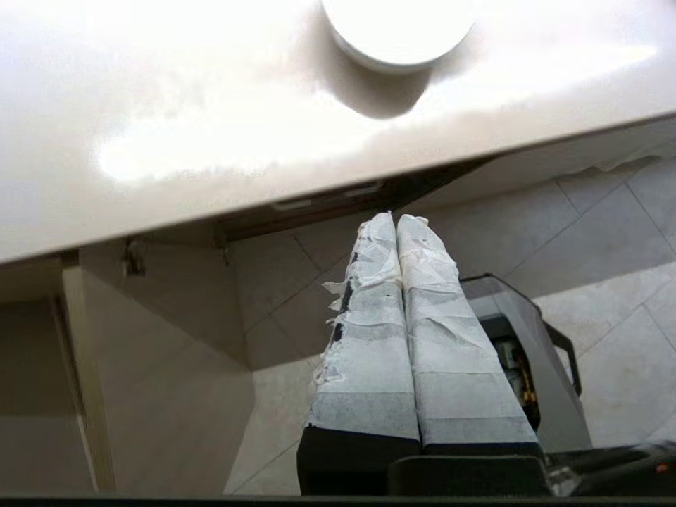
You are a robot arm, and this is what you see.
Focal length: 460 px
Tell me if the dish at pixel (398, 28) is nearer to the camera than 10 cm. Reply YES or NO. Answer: NO
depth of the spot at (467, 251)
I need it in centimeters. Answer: 131.2 cm
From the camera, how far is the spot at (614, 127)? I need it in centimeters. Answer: 41.8 cm
